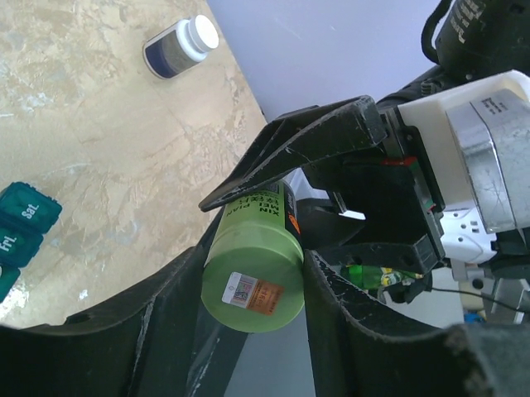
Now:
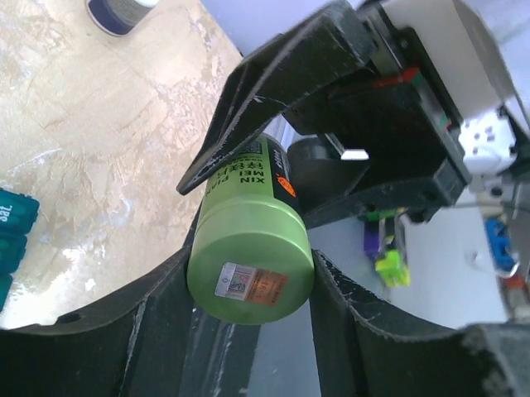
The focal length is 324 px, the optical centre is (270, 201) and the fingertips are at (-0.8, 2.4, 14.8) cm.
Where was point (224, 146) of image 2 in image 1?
[251, 180]
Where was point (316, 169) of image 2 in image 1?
[319, 219]
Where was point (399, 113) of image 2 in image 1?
[396, 188]
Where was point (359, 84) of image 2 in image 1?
[369, 159]
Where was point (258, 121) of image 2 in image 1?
[284, 168]
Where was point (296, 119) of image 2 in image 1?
[312, 174]
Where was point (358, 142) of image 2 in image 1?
[359, 205]
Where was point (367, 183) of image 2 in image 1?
[359, 239]
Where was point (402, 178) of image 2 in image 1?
[388, 241]
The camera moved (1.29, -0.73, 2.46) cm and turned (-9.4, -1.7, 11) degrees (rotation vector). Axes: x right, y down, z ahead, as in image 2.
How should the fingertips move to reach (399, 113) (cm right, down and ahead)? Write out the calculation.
Same point in image 1: (396, 188)
Lens distortion: small
Without the rotation = (396, 188) rotated by (9.4, 1.7, -11) degrees = (400, 108)
Parallax in y = 108 - 113 = -5 px, too small to triangulate
Depth by eye ≈ 13.4 cm
Right of the camera = (x - centre x) × depth / focal length = (399 - 270) × 13.4 / 324 = 5.3 cm
Down from the camera = (y - centre y) × depth / focal length = (113 - 201) × 13.4 / 324 = -3.6 cm
From the fingertips = (right, down, depth) - fingertips = (5.3, -3.6, 13.4) - (-0.8, 2.4, 14.8) = (6.1, -6.0, -1.4) cm
Is that point where the fingertips would close? no
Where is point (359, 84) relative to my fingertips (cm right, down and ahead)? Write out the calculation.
Same point in image 1: (369, 159)
Lens distortion: small
Without the rotation = (369, 159) rotated by (9.4, 1.7, -11) degrees = (368, 83)
Parallax in x = 368 - 359 = 9 px, too small to triangulate
Depth by eye ≈ 14.1 cm
Right of the camera = (x - centre x) × depth / focal length = (359 - 270) × 14.1 / 324 = 3.9 cm
Down from the camera = (y - centre y) × depth / focal length = (84 - 201) × 14.1 / 324 = -5.1 cm
From the fingertips = (right, down, depth) - fingertips = (3.9, -5.1, 14.1) - (-0.8, 2.4, 14.8) = (4.7, -7.5, -0.7) cm
Is that point where the fingertips would close? no
